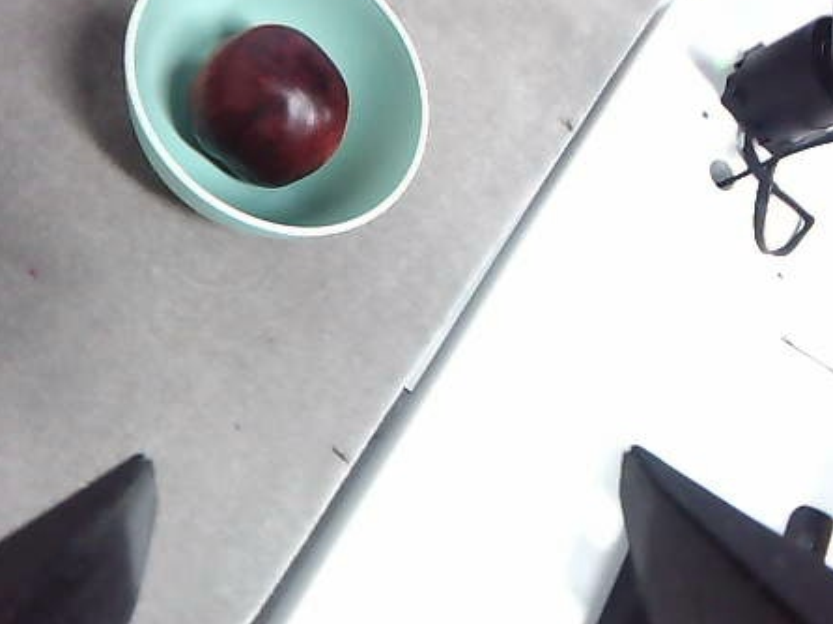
The plum at x=269, y=103 has a width of 0.057 m.
The plum at x=269, y=103 is at a depth of 0.315 m.
Looking through the camera, the bowl at x=389, y=178 is about 0.344 m away.
